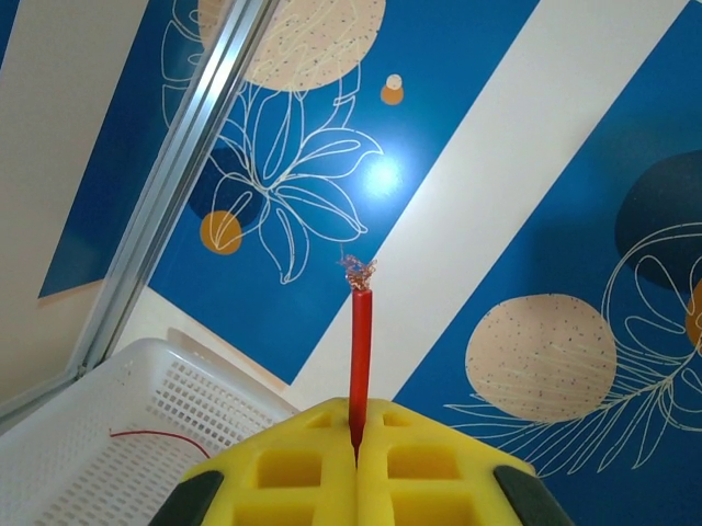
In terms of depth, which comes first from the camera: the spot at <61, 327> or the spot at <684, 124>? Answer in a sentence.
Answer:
Comparing how far the spot at <61, 327> and the spot at <684, 124> are from the camera, the nearer is the spot at <684, 124>.
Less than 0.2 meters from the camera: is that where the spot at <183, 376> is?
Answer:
No
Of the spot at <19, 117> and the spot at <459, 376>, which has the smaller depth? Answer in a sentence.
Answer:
Of the spot at <459, 376> and the spot at <19, 117>, the one nearer the lens is the spot at <19, 117>.
